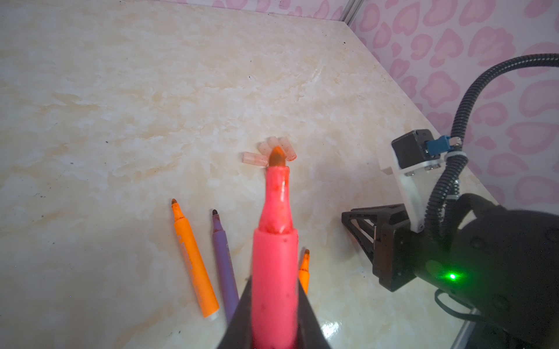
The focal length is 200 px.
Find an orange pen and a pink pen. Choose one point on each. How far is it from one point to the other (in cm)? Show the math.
Orange pen: pixel (208, 303), depth ~ 18.6 cm
Pink pen: pixel (274, 304), depth ~ 6.3 cm
Difference across the image ~ 9.8 cm
Depth difference = 18.6 - 6.3 = 12.3 cm
Total distance = sqrt(difference across the image**2 + depth difference**2) = sqrt(9.8**2 + 12.3**2) = 15.7 cm
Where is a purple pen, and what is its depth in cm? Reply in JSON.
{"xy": [228, 285], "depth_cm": 19.9}
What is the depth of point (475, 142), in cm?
51.3
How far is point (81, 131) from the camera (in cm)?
23.2
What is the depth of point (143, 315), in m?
0.179
